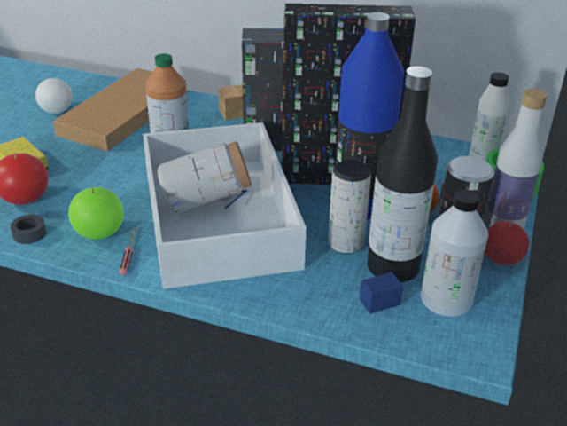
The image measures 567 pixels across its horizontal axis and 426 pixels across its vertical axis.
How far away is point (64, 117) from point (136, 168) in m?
0.192

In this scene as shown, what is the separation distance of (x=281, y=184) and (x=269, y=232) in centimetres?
13.7

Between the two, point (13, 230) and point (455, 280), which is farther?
point (13, 230)

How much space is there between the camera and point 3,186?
1.099 meters

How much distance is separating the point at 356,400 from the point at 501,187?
2.532 ft

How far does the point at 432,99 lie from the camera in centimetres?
147.8

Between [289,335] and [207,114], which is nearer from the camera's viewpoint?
[289,335]

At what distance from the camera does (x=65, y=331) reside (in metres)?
1.805

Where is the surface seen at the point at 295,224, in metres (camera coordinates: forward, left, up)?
(1.023, -0.017, -0.016)

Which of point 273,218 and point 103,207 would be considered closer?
point 103,207

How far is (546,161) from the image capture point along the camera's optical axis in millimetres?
2498

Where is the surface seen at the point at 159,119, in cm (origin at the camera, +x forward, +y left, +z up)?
(125.8, 21.7, 16.3)

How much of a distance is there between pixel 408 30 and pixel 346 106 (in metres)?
0.144

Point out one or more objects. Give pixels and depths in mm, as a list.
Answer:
- block (230, 101): 1360 mm
- bottle (454, 257): 899 mm

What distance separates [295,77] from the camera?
1.092 m

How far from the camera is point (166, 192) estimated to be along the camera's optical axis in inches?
42.14

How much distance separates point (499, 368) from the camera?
883 mm

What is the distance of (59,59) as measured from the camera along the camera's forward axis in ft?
5.757
